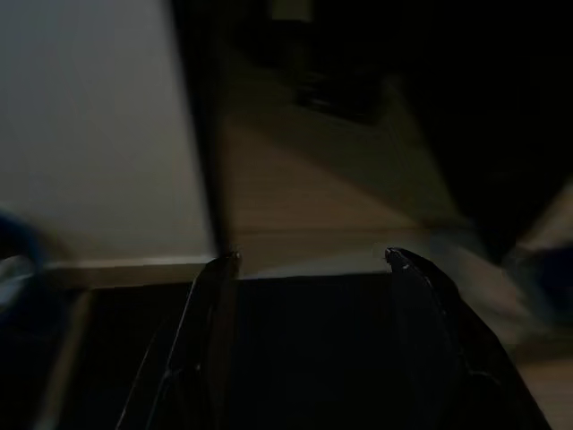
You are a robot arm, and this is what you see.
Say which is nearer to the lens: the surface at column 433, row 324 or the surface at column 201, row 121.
the surface at column 433, row 324
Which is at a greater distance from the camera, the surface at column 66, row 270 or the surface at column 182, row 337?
the surface at column 66, row 270
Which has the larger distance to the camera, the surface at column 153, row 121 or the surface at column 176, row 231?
the surface at column 176, row 231
